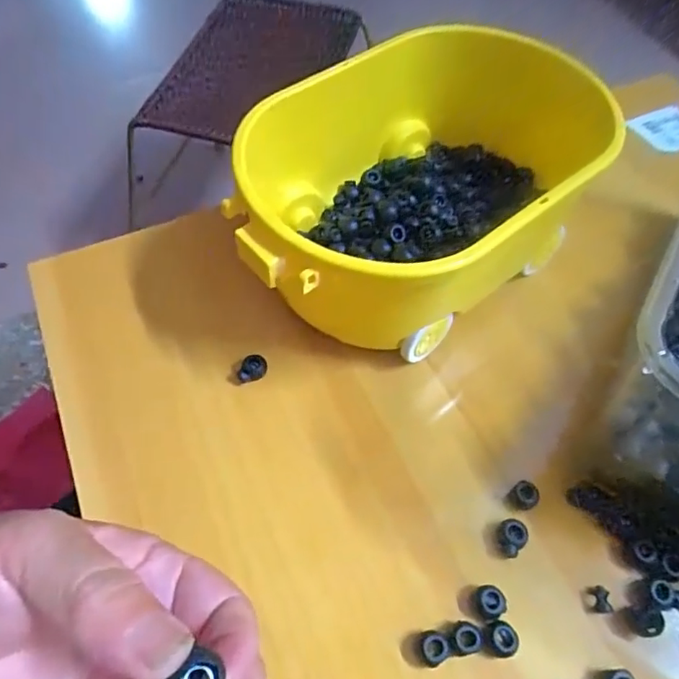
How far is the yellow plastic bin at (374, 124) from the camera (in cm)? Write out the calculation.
Endpoints: (267, 286), (567, 55)
Physical size: about 24.7 cm
Apparent size = sqrt((567 - 267)^2 + (286 - 55)^2) = 379 px
Focal length: about 550 px
Distance = focal length * physical size / apparent size = 550 * 24.7 / 379 = 35.8 cm
